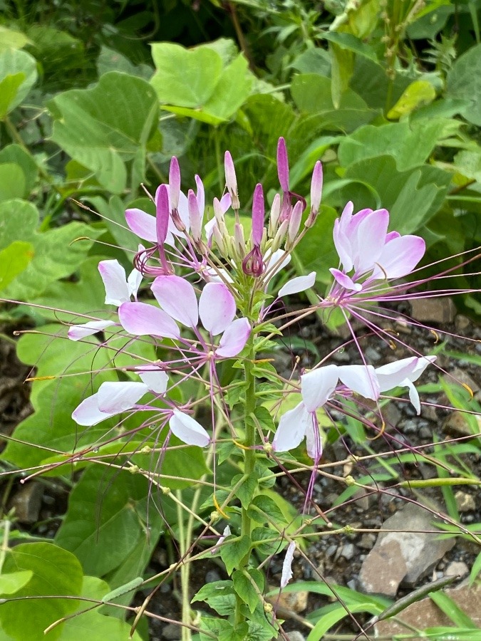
Query: Which of the small stone at (28, 502) and the pale pink petal at (147, 320) is the camera farther from?
Result: small stone
Query: How far off is the purple-tipped bud at (257, 215) from the unopened bud at (231, 180)? Measure in inches. Number only.
Result: 1.8
Query: How much distance separates the camera from the gray rock at (402, 552)? Measure in inches. Number only.
Result: 25.8
Query: Estimate the camera's range to the purple-tipped bud at (257, 215). Measure in inches. Number only.
Result: 16.6
Query: Determine whether the surface at (399, 222) or the broad green leaf at (106, 125) is closer to the camera.
Result: surface at (399, 222)
Query: Give the depth of the unopened bud at (231, 180) relative to the camera. Measure in inches. Number only.
Result: 18.1
Query: Checking: how far is the surface at (102, 530) from my camera right now? Measure in inches. Number only.
Result: 24.6
Query: depth of the surface at (386, 378)
Measure in inches. Number only.
Result: 16.7
